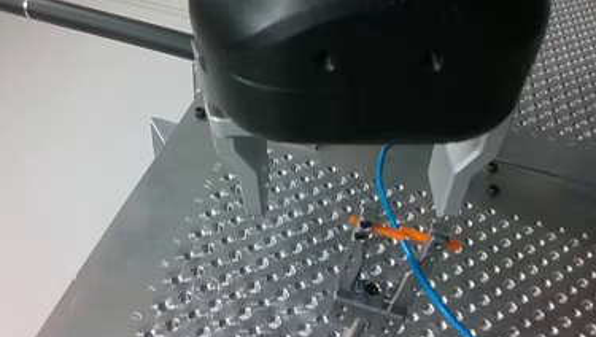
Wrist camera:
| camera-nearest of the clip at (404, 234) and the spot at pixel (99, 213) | The clip at (404, 234). |
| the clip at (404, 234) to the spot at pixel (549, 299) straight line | 248 mm. |
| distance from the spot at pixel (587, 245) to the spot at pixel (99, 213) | 1116 mm. |
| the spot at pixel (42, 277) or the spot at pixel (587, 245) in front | The spot at pixel (587, 245). |
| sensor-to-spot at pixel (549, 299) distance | 351 mm. |
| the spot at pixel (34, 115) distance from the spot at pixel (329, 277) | 1348 mm. |
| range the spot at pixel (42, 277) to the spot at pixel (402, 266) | 1011 mm. |
